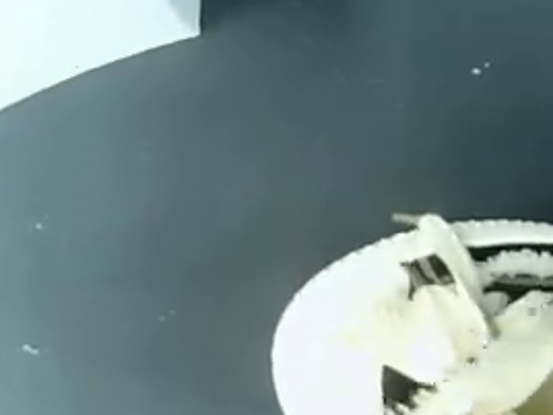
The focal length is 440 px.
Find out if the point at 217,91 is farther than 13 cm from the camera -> yes
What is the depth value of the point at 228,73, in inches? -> approx. 8.4 in
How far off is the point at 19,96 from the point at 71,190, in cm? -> approx. 8.4 cm
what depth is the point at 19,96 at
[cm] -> approx. 24.6 cm
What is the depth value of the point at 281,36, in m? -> approx. 0.209 m
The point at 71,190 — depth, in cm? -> approx. 23.3 cm
